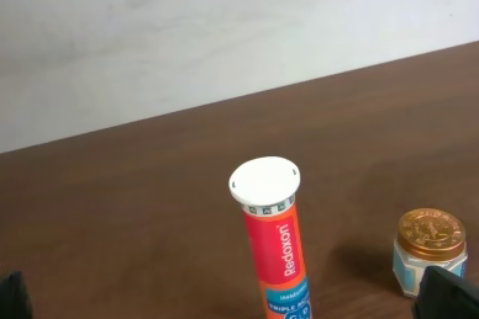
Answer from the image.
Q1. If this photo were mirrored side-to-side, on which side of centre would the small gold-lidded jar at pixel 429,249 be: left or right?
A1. Left

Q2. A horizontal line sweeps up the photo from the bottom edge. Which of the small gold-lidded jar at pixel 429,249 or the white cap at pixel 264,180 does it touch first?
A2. The small gold-lidded jar

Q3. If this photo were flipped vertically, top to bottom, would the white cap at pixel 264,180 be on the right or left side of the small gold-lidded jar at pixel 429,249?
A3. Left

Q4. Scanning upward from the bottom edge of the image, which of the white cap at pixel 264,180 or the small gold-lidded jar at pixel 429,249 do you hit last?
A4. The white cap

